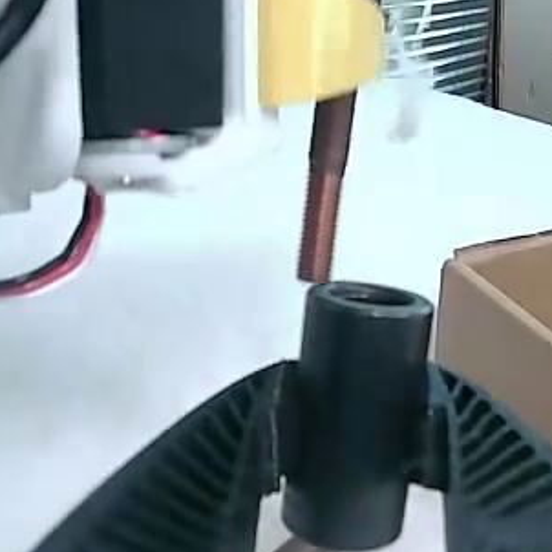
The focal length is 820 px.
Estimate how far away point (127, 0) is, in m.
0.139
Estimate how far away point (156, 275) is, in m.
0.327
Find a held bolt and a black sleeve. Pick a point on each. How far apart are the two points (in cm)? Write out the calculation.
Held bolt: at (324, 200), depth ≈ 20.0 cm
Black sleeve: at (348, 408), depth ≈ 12.1 cm
Offset in the image plane ≈ 3.7 cm
Depth offset = 20.0 - 12.1 = 7.9 cm
Total distance = √(offset in the image plane² + depth offset²) = √(3.7² + 7.9²) = 8.7 cm
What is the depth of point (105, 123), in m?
0.140
